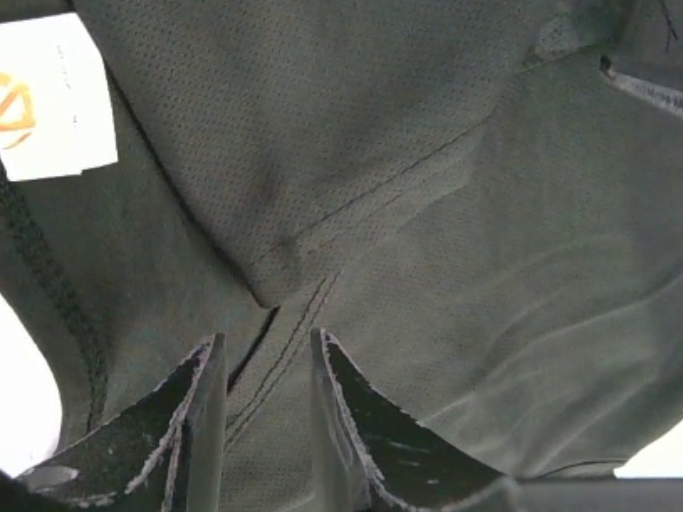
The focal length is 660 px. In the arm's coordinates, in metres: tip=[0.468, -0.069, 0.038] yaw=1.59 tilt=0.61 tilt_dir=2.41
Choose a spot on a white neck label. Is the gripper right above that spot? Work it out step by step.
White neck label: pixel (36, 96)
Spot straight below the gripper: (222, 299)
Error right in the image ≈ -0.038 m
Error up in the image ≈ 0.056 m
Image right, in the arm's axes = (cos(yaw), sin(yaw)) = (cos(1.59), sin(1.59)) = (-0.019, 1.000)
Image up, in the arm's axes = (-sin(yaw), cos(yaw)) = (-1.000, -0.019)
Move = error right × image right + error up × image up = -0.038 × (-0.019, 1.000) + 0.056 × (-1.000, -0.019) = (-0.055, -0.039) m
Goal = tip + move = (0.468, -0.069) + (-0.055, -0.039) = (0.413, -0.108) m
Distance to move = √((-0.055)² + (-0.039)²) = 0.067 m
Lined up (within 0.02 m)? 0.067 ≥ 0.02, so no
